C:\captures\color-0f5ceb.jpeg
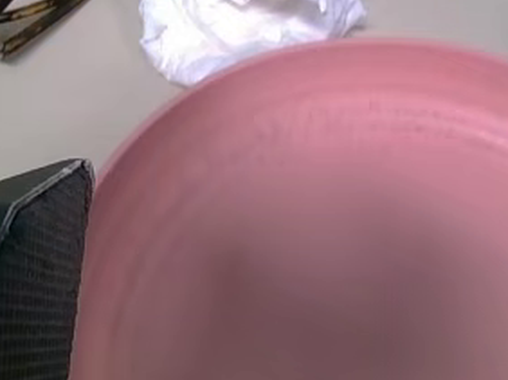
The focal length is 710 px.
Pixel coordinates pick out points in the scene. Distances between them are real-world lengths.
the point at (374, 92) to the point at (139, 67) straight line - 0.077 m
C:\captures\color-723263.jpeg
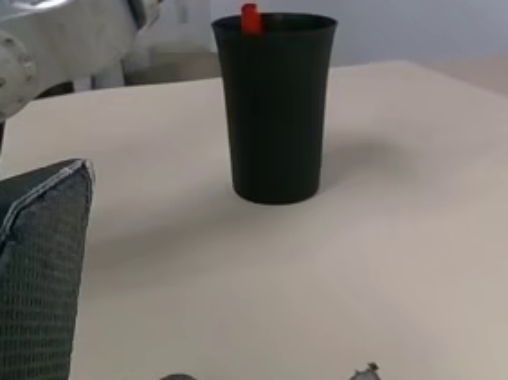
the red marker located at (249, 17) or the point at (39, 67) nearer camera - The point at (39, 67)
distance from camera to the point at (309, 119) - 0.465 m
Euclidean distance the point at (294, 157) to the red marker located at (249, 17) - 0.096 m
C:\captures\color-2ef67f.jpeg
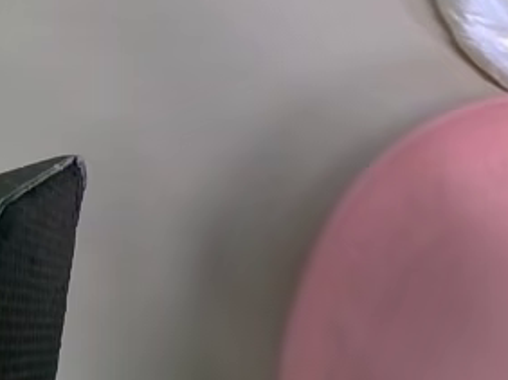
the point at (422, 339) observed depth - 0.182 m
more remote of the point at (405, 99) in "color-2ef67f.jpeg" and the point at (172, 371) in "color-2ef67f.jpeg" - The point at (405, 99) in "color-2ef67f.jpeg"
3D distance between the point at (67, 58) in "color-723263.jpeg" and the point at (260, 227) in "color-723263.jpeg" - 0.176 m
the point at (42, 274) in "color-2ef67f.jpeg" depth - 0.084 m
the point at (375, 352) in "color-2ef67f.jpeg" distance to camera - 0.177 m
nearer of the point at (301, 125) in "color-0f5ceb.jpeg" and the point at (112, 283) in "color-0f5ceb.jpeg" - The point at (112, 283) in "color-0f5ceb.jpeg"
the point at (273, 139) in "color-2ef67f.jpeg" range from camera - 0.204 m
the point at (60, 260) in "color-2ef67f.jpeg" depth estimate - 0.091 m
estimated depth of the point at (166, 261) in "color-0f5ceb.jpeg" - 0.185 m
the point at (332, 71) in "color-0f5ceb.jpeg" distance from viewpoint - 0.223 m
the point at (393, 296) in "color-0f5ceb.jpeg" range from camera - 0.197 m
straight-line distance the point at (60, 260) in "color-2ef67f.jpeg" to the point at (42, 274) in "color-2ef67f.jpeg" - 0.008 m
